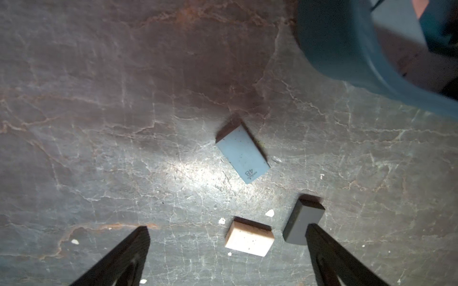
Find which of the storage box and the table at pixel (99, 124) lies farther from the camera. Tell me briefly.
The table, by depth.
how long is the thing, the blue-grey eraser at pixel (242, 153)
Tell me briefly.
It comes to about 4.3 centimetres.
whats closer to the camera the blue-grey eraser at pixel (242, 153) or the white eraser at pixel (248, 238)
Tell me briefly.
The blue-grey eraser is closest.
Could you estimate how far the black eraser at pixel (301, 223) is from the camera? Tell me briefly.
I'd estimate 15.5 centimetres.
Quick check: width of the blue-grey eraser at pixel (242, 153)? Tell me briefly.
It's about 2.4 centimetres across.
